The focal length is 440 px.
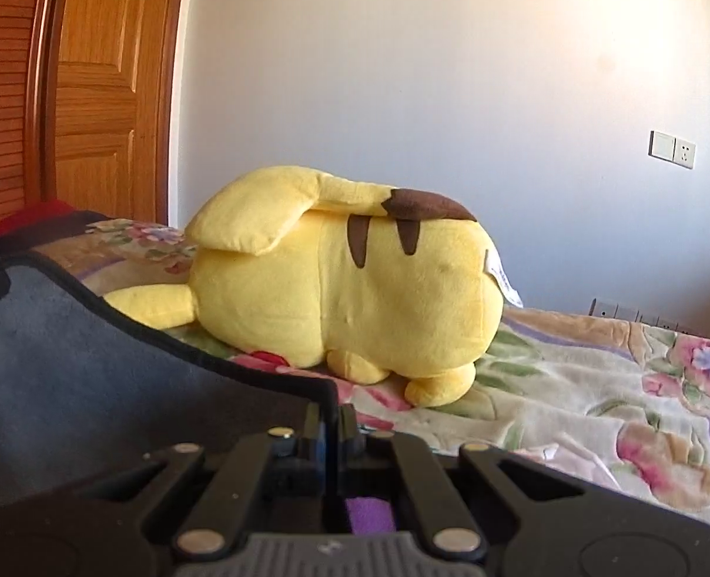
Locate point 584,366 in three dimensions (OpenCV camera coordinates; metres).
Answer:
(0.329, 0.106, 0.553)

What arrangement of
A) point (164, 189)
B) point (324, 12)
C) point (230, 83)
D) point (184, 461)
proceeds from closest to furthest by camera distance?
point (184, 461), point (324, 12), point (230, 83), point (164, 189)

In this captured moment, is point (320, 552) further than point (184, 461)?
No

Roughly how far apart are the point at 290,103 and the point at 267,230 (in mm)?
1232

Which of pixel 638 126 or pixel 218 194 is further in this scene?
pixel 638 126

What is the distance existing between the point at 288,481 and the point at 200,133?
186.8 centimetres

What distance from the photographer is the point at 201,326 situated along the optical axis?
51.7 cm

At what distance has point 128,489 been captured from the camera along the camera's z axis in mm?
67

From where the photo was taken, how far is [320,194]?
48.4 cm

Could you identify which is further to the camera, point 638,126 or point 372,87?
point 372,87

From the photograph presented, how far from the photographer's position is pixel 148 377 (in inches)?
6.65

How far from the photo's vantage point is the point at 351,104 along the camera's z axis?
1.437 m

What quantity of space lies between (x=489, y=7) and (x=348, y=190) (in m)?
1.160

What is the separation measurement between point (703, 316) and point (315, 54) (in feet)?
5.459

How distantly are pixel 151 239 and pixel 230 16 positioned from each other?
1.219 m

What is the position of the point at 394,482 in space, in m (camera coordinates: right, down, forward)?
(0.008, 0.039, 0.082)

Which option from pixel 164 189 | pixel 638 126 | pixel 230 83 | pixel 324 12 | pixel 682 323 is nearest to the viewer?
pixel 638 126

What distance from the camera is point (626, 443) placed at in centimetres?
39.3

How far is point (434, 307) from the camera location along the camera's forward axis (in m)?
0.432

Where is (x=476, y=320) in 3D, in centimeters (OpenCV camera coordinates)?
(12.4, 3.2, 43.0)

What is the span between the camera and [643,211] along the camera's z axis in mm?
1171

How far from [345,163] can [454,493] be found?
59.97 inches

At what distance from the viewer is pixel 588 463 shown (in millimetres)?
239
